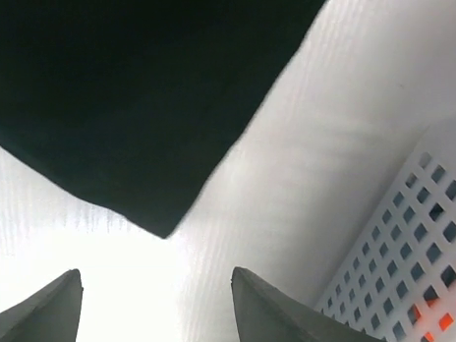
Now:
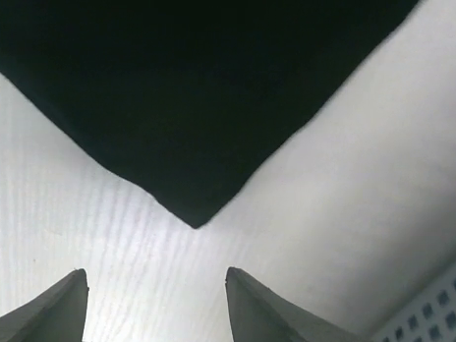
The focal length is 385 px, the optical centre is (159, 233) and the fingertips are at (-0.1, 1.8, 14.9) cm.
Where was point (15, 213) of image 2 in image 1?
out of view
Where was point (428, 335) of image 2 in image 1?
[350, 298]
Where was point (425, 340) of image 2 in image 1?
[347, 303]
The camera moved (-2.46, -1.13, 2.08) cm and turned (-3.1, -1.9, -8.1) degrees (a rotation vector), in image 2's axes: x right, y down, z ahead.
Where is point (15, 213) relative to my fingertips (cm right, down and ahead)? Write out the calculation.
Same point in image 1: out of view, so can't triangulate
Depth ≈ 18.7 cm
Right of the camera = (x − centre x) × depth ÷ focal length = (15 − 159) × 18.7 ÷ 385 = -7.0 cm
Down from the camera = (y − centre y) × depth ÷ focal length = (213 − 233) × 18.7 ÷ 385 = -1.0 cm
From the fingertips = (right, down, depth) − fingertips = (-7.0, -1.0, 18.7) − (-0.1, 1.8, 14.9) = (-6.9, -2.8, 3.8) cm
Between the fingers? no
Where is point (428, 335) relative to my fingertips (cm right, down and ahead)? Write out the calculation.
Same point in image 1: (350, 298)
Lens distortion: small
Corrected for the turn = (350, 298) rotated by (3.1, 1.9, 8.1) degrees = (354, 305)
Parallax in x = 354 − 428 = -74 px
Pixels from centre = 354 − 159 = 195 px
Depth = (focal length × move right − pixels from centre × move ahead) ÷ parallax = (385 × (-2.46) − 195 × 2.08) ÷ (-74) = (-947.1 − 405.6) ÷ (-74) = -1352.7 ÷ (-74) = 18.3 cm
Right of the camera ≈ 13.0 cm
Down from the camera ≈ 4.9 cm
From the fingertips = (right, down, depth) − fingertips = (13.0, 4.9, 18.3) − (-0.1, 1.8, 14.9) = (13.1, 3.1, 3.4) cm
Between the fingers? no
